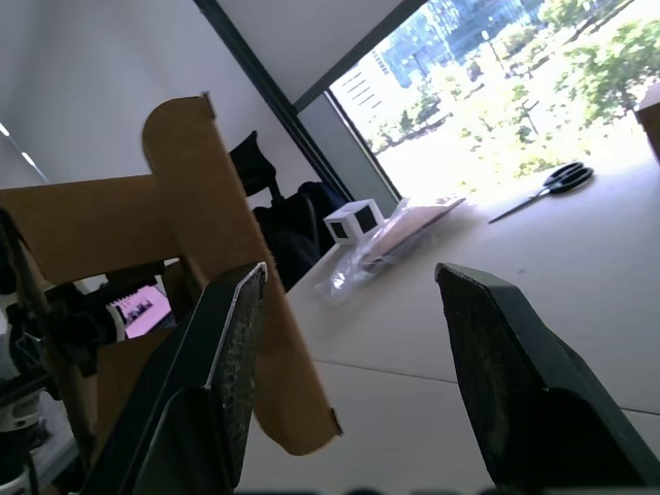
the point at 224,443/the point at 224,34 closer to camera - the point at 224,443
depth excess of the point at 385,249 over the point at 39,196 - 491 mm
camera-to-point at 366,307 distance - 549 mm
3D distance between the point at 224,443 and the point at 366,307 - 491 mm
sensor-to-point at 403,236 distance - 624 mm
